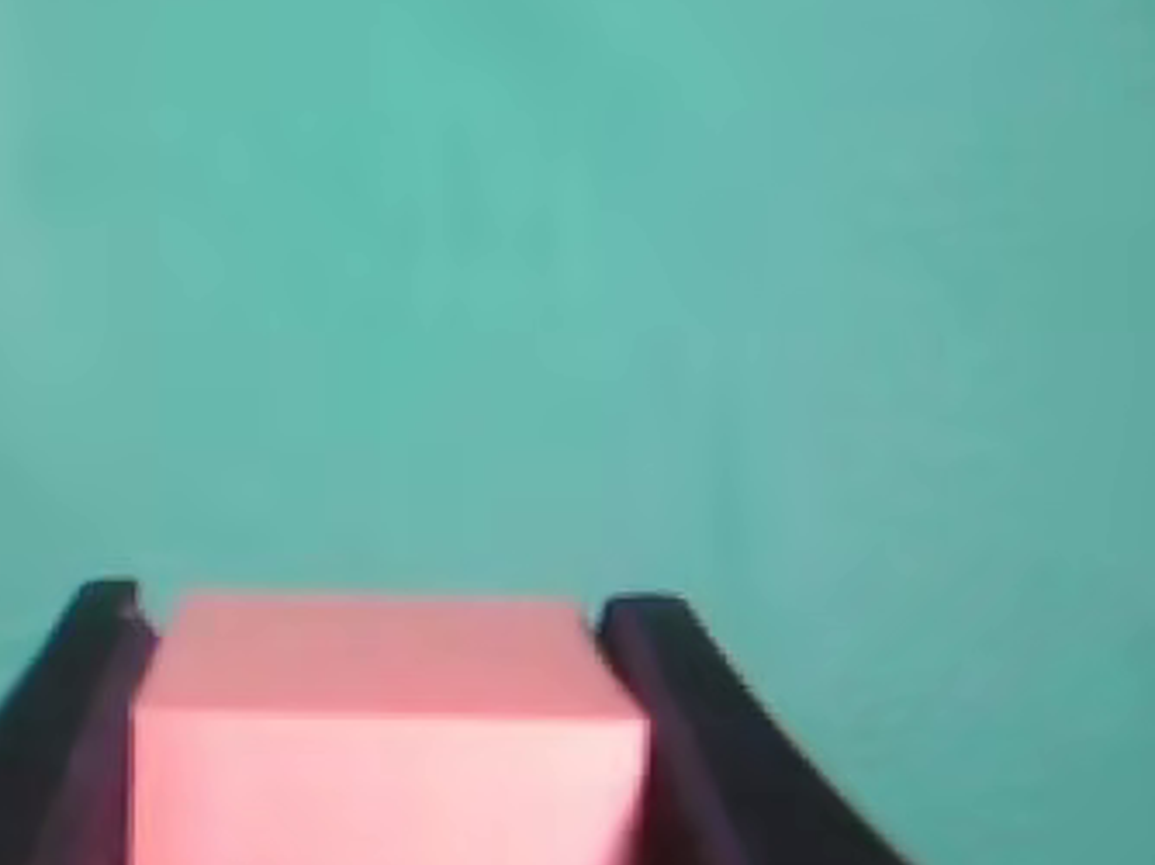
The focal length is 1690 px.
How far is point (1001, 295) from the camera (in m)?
0.299
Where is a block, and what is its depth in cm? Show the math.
Pixel: (385, 794)
Endpoints: (133, 849), (627, 858)
Size in pixels = sqrt((627 - 133)^2 + (858 - 849)^2) = 494 px
Physical size ≈ 2.6 cm
Depth = focal length * physical size / size in pixels = 1690 * 2.6 / 494 = 8.9 cm
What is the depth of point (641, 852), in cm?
8.9
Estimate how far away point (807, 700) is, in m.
0.292
